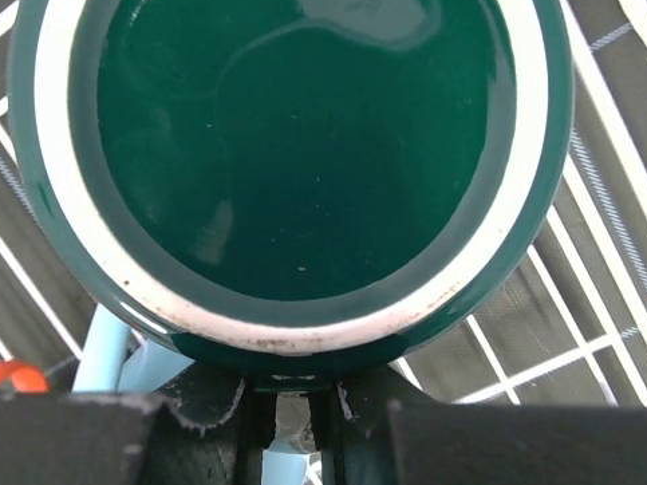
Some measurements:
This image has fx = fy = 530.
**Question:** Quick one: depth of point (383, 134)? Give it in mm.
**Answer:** 88 mm

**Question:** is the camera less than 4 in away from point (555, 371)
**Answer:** nope

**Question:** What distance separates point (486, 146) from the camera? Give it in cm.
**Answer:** 9 cm

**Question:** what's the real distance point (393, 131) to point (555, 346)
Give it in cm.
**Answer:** 17 cm

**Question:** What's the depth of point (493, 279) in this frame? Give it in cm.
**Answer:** 9 cm

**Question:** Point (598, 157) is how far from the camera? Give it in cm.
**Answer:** 20 cm

